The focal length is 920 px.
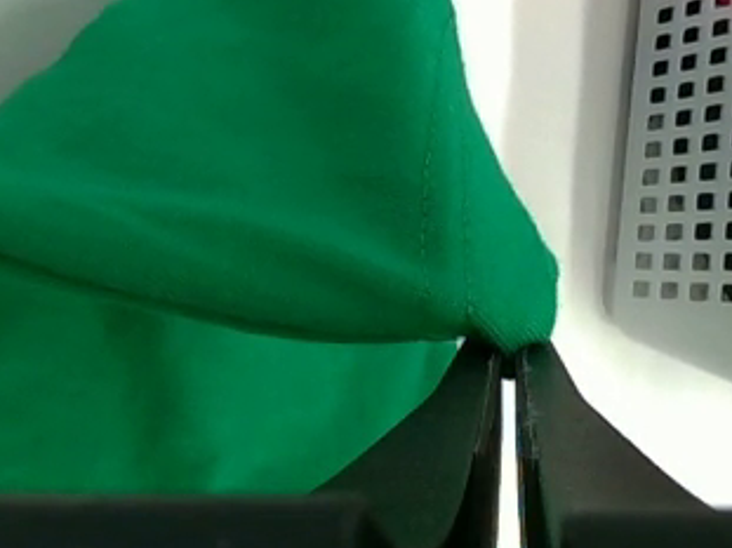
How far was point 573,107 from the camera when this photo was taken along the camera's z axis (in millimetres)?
332

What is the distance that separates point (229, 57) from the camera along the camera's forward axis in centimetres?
17.8

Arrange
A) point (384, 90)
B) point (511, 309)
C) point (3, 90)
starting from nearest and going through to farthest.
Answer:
1. point (511, 309)
2. point (384, 90)
3. point (3, 90)

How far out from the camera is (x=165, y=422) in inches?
8.55

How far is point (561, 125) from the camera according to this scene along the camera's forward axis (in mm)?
328

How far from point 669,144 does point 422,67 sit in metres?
0.178

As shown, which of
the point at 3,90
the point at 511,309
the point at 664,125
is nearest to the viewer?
the point at 511,309

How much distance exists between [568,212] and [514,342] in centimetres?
20.7

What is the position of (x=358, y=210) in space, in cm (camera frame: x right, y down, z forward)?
(-0.1, -1.1, 16.1)

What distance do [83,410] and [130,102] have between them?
6.9 centimetres

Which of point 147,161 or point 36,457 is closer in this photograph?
point 147,161

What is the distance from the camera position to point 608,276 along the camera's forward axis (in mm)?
350

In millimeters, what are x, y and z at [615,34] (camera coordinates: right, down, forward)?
(98, -95, 349)

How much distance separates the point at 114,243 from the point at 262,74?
41 mm

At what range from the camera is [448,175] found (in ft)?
0.536

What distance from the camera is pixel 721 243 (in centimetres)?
29.2

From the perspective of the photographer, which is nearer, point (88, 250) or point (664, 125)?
point (88, 250)

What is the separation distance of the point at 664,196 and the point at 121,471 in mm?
203

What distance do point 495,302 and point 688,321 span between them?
0.181 m

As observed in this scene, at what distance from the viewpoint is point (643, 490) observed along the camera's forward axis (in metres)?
0.081

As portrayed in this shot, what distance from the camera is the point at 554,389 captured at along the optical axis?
0.112 m

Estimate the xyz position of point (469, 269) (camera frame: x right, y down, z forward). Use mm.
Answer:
(17, -1, 153)

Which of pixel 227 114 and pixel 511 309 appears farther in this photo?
pixel 227 114
